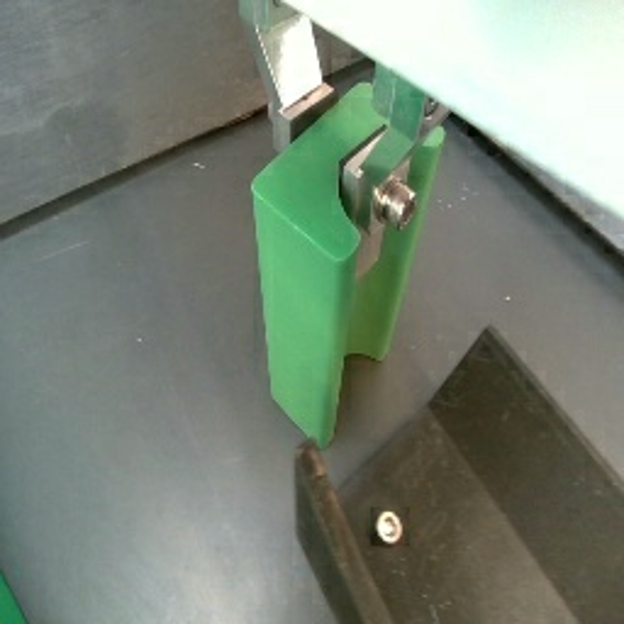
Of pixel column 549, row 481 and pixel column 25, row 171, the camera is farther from pixel column 25, row 171.
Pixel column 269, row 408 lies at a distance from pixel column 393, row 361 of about 2.7 inches.
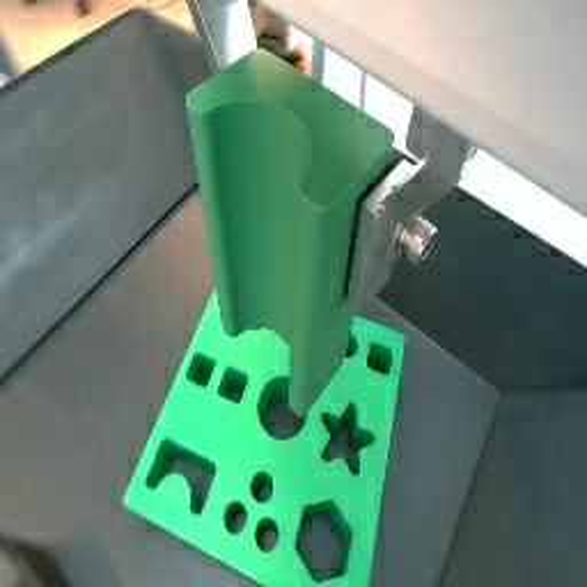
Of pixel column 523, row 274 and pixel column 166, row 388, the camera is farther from pixel column 166, row 388.
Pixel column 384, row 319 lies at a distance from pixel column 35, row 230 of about 18.3 inches.
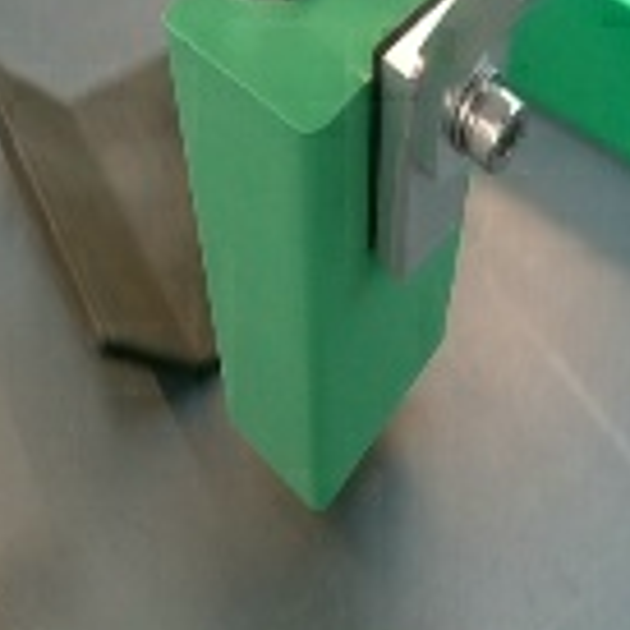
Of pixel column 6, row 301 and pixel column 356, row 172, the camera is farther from pixel column 6, row 301.
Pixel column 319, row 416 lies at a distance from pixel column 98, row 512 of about 3.3 inches.
